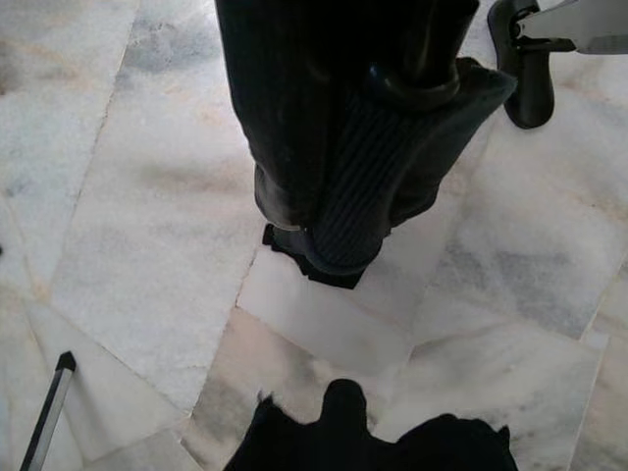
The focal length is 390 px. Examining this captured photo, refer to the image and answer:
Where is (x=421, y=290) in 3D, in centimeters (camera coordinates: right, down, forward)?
(16.0, 7.1, 57.9)

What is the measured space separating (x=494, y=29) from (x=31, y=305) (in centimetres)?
82.8

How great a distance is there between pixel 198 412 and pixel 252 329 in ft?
0.562

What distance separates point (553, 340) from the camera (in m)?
0.572

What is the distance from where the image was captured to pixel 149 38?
1.916ft

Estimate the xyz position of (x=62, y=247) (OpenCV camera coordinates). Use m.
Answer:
(-0.411, 0.008, 0.633)

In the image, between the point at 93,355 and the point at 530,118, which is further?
the point at 93,355

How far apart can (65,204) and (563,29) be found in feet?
2.337

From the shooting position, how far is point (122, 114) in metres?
0.599

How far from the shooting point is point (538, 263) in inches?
22.17

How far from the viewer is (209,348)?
623 millimetres

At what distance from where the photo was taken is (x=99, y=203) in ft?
2.029

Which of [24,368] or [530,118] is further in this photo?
[24,368]

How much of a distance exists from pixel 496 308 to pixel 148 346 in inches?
21.55

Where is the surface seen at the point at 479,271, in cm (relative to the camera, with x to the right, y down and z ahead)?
(24.3, 4.2, 57.0)

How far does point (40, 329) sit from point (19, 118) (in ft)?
1.132

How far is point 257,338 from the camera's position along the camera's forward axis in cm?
61.1

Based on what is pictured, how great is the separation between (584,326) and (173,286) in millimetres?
627

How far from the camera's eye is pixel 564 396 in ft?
1.899

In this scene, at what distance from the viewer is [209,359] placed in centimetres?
62.5
